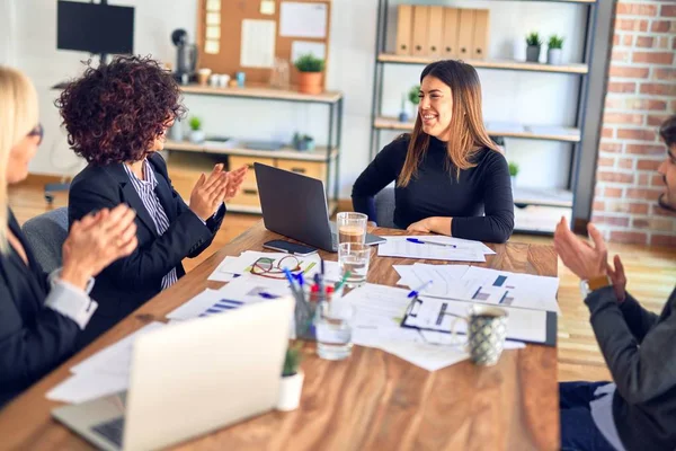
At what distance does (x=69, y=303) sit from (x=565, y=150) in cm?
446

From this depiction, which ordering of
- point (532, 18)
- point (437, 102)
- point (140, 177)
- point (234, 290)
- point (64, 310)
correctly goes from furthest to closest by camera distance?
point (532, 18) > point (437, 102) > point (140, 177) > point (234, 290) > point (64, 310)

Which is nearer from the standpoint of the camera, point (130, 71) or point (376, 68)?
point (130, 71)

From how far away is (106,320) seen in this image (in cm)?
223

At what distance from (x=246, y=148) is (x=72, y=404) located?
4.10 m

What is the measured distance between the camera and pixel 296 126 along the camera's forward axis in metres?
5.77

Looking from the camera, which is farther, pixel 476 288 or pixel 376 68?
pixel 376 68

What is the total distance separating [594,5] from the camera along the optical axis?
5.15 m

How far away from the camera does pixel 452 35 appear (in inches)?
206

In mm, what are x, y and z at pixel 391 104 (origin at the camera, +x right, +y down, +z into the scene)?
(343, -776, 5652)

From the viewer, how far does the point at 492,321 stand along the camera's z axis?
1.59 metres

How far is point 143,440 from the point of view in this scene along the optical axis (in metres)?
1.21

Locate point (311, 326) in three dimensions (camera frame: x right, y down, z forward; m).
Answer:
(-0.05, 0.19, 1.70)

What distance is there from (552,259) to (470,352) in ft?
3.05

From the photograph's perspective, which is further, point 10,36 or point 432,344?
point 10,36

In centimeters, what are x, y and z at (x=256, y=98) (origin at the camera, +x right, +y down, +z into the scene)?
(-53, -82, 571)

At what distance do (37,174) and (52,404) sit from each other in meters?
4.95

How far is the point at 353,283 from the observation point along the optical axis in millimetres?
2086

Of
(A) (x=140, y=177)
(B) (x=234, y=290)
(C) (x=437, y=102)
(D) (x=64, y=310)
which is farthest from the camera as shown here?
(C) (x=437, y=102)

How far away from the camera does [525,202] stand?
17.3 ft

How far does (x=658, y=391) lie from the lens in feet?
5.27

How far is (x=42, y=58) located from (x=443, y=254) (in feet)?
14.0

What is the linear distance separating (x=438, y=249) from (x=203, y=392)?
4.32ft
